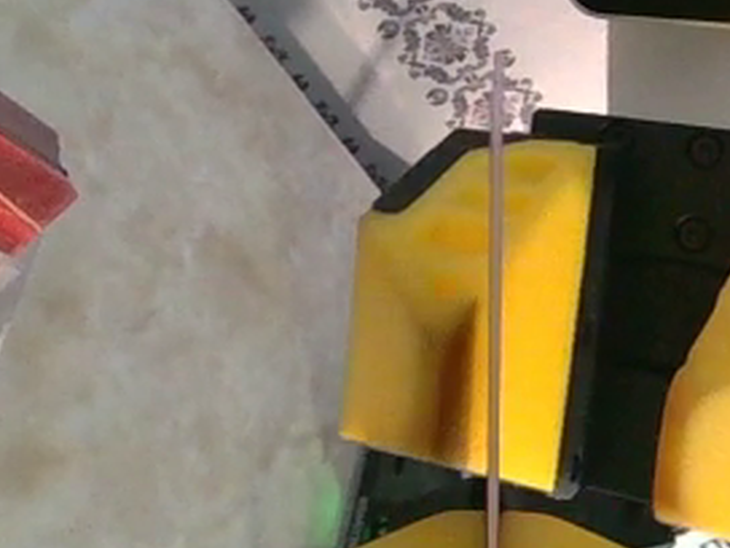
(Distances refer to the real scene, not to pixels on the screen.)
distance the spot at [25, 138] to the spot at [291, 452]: 0.234 meters
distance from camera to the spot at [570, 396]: 0.176 meters
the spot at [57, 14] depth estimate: 0.506 meters
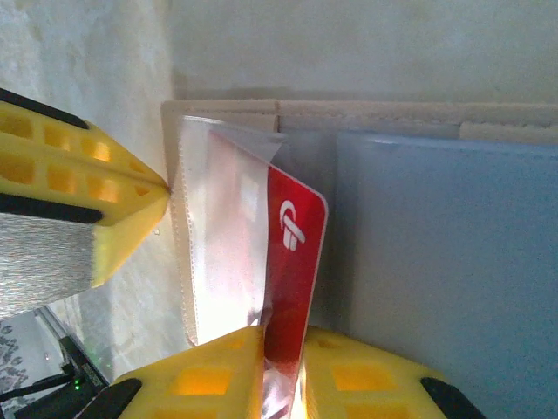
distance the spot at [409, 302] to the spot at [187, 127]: 0.092 meters
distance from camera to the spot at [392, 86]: 0.069 meters
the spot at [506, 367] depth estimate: 0.061 meters
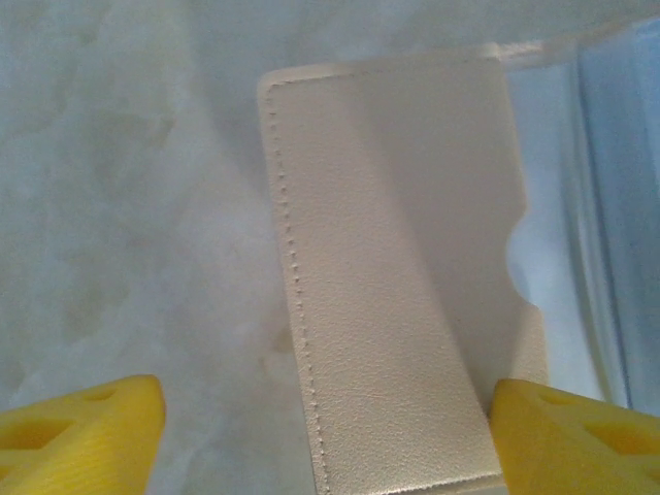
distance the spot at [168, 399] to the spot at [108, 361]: 0.026 meters
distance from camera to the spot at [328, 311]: 0.097 meters
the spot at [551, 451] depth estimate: 0.071 meters
